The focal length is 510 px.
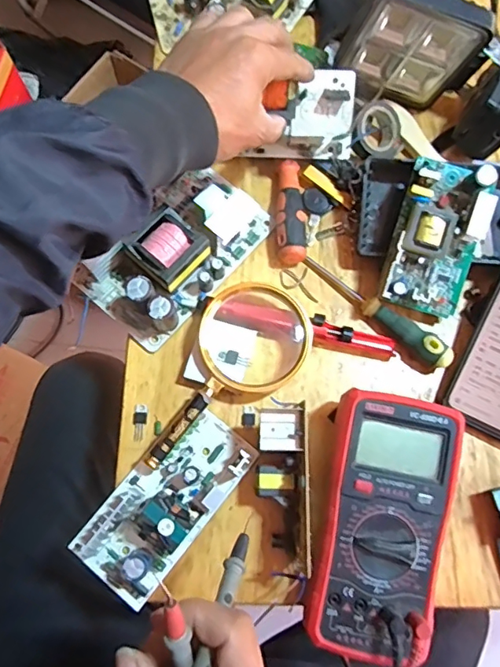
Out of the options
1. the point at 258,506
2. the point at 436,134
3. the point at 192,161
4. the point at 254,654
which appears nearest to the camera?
the point at 254,654

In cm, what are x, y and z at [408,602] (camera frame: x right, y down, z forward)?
(11.1, 18.9, 35.5)

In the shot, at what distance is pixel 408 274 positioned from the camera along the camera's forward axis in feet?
1.417

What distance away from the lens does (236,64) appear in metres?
0.351

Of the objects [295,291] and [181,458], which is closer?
[181,458]

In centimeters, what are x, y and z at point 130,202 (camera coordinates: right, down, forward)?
(-7.5, -8.2, 31.5)

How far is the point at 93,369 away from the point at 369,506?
304mm

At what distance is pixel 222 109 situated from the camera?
1.155 ft

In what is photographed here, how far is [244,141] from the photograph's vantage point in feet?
1.252

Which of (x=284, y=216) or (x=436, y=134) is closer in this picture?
(x=284, y=216)

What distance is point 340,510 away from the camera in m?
0.364

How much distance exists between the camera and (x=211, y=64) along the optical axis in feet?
1.149

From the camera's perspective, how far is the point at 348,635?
352 mm

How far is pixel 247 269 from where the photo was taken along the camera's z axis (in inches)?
17.96

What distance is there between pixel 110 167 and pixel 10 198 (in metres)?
0.064

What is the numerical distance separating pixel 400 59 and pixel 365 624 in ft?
1.543

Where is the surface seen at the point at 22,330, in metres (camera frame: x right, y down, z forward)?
(-0.448, -0.005, 0.995)

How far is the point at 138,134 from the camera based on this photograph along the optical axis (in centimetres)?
32.3

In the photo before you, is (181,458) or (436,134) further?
(436,134)

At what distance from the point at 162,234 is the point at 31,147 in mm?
157

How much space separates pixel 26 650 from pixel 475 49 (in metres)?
0.648

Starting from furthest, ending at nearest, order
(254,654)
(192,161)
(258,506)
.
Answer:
(258,506) > (192,161) > (254,654)

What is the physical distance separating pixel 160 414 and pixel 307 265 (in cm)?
18.2
